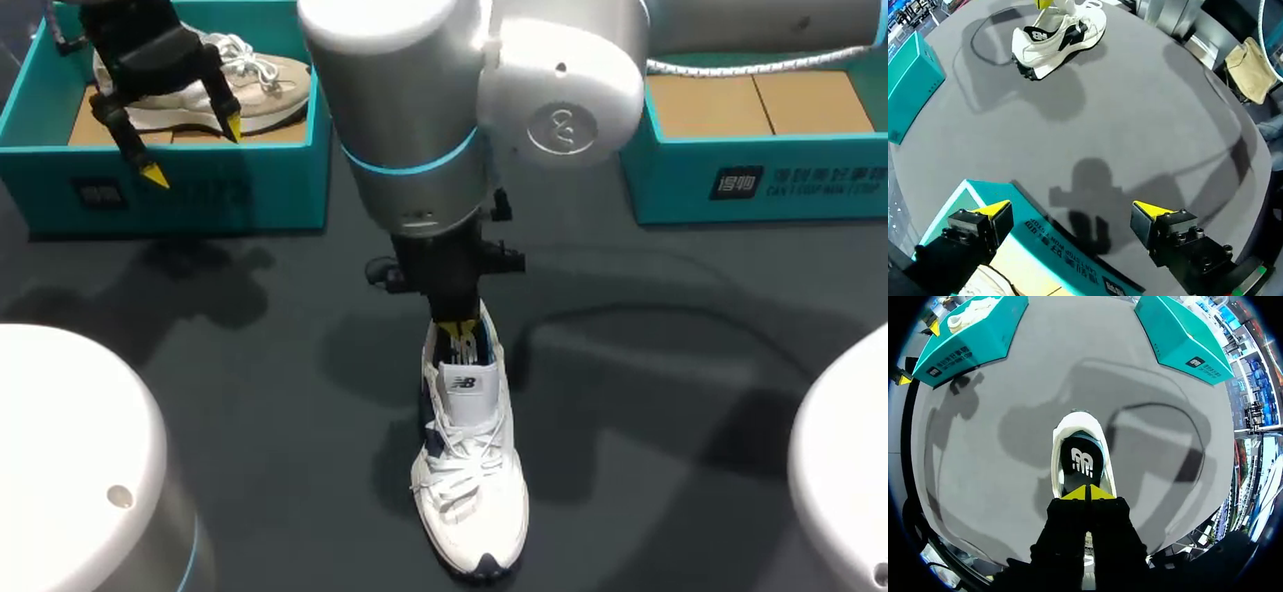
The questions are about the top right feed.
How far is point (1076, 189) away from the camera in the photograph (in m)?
0.291

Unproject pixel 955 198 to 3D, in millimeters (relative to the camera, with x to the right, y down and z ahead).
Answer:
(-154, 62, 146)

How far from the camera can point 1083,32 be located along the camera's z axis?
12.41 inches

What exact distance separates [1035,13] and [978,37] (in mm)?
216

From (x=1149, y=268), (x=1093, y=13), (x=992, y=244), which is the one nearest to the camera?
(x=992, y=244)

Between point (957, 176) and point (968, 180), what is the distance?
0.652 feet

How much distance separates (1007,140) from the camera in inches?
12.10

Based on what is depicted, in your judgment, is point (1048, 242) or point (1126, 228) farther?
point (1126, 228)

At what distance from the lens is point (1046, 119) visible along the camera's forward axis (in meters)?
0.319

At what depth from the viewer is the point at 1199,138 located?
1.054ft

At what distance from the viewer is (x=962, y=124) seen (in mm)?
312

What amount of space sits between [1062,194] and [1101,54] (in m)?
0.336

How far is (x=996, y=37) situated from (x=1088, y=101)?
1.266ft

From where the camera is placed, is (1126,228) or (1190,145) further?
(1190,145)

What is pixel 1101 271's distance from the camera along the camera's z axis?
0.766 feet

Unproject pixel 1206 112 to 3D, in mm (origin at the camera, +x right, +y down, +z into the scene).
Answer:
(315, -89, 338)

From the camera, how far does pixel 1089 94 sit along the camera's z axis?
0.335 m

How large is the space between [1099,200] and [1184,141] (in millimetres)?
223

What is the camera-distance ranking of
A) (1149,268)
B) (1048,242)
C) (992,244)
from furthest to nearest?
(1149,268) > (1048,242) > (992,244)

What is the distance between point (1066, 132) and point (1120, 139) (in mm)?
106

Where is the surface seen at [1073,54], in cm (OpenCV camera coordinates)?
(-2.9, -23.0, 36.0)

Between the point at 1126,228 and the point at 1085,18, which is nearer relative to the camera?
the point at 1126,228

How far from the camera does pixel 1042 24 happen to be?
0.955 feet
